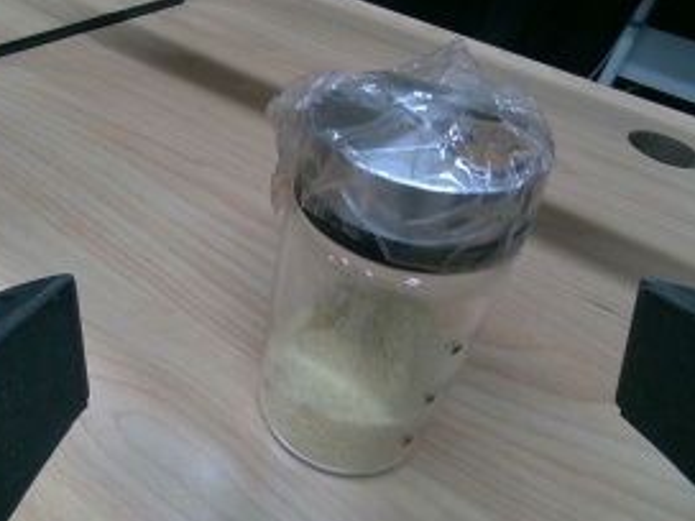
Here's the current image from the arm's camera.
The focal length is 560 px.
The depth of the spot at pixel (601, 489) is 19.0 cm.
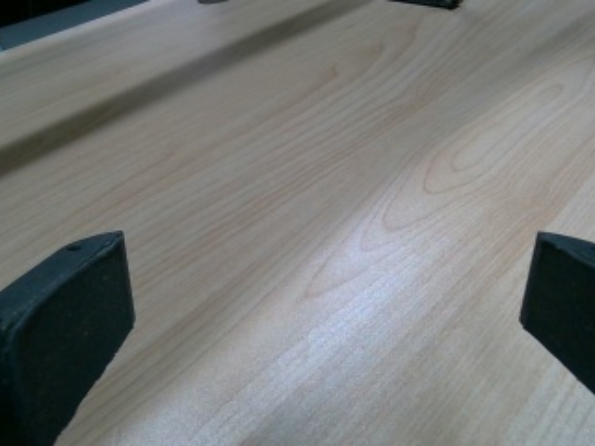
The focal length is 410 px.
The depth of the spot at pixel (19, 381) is 5.9 cm.
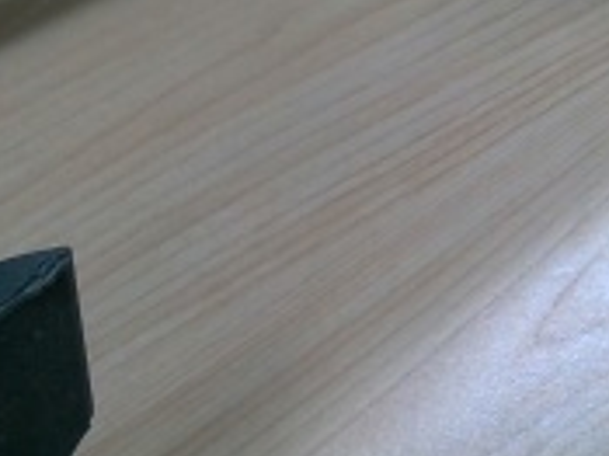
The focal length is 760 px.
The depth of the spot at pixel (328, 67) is 20.3 cm.
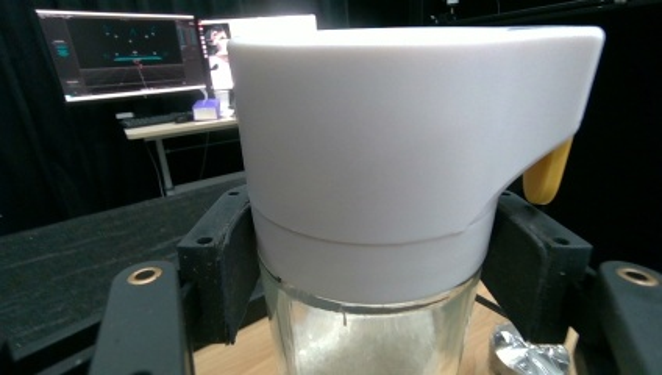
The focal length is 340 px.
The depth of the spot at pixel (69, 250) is 23.5 cm.
